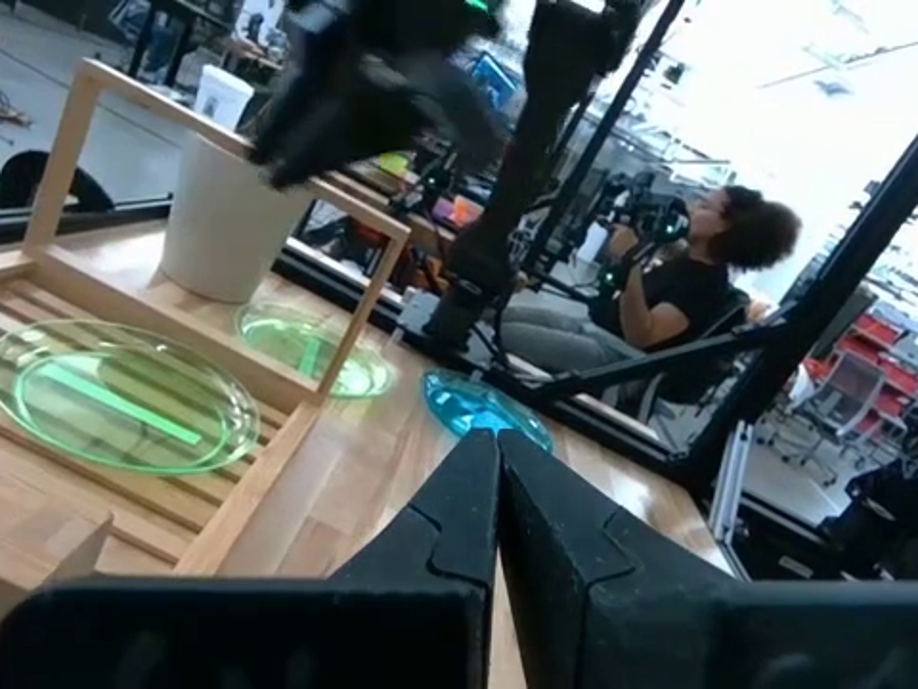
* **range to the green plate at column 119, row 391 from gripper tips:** 363mm
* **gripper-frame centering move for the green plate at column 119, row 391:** left: 222mm, down: 106mm
